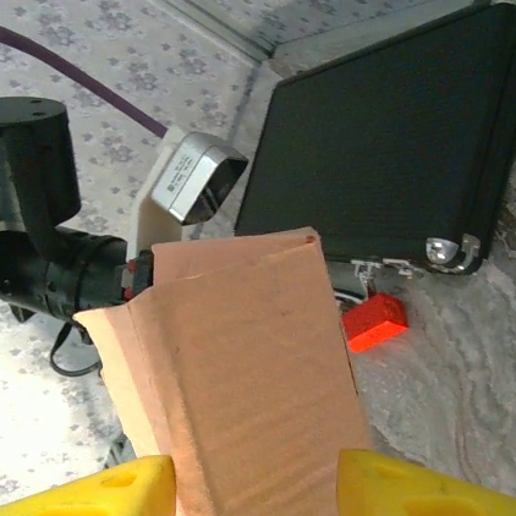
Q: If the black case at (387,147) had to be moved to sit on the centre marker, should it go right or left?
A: left
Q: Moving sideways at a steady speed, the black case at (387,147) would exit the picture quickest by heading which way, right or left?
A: right
